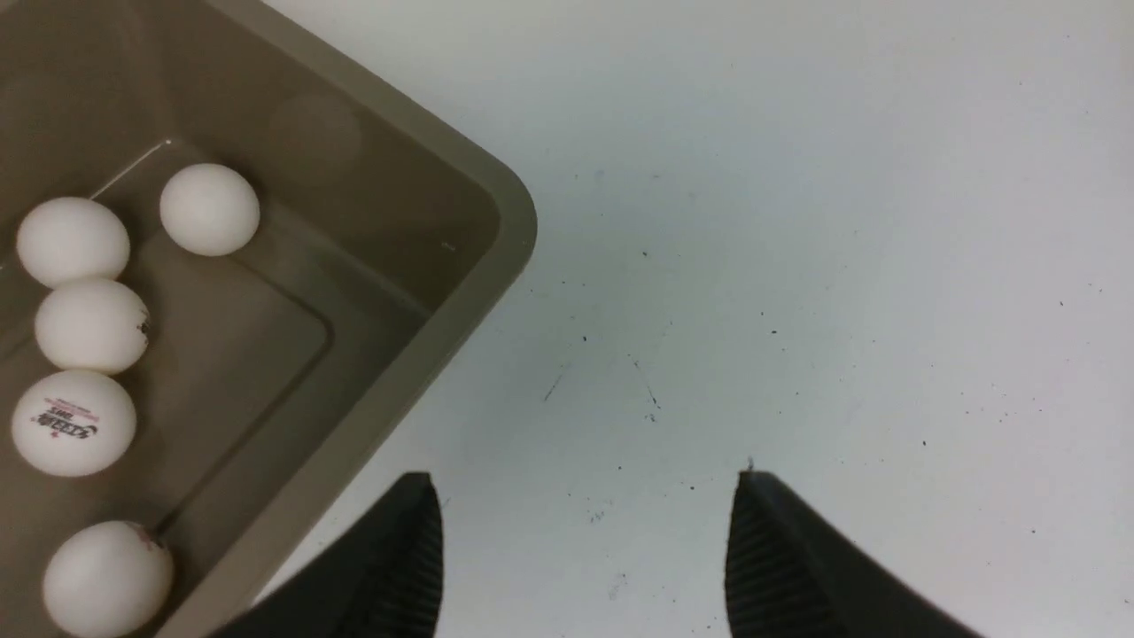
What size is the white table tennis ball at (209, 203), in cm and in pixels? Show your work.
Actual span ≈ 3.9 cm
Edge pixels: (209, 164), (209, 255)
Apparent span = 255 - 164 = 91 px
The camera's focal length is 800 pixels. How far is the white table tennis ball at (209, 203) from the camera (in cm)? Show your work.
Distance from the camera = focal length · actual span / apparent span = 800 · 3.9 / 91 = 34.3 cm
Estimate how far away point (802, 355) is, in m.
0.412
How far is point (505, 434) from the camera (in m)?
0.363
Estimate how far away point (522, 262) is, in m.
0.299
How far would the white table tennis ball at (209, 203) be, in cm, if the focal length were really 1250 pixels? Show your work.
Distance from the camera = focal length · actual span / apparent span = 1250 · 3.9 / 91 = 53.6 cm
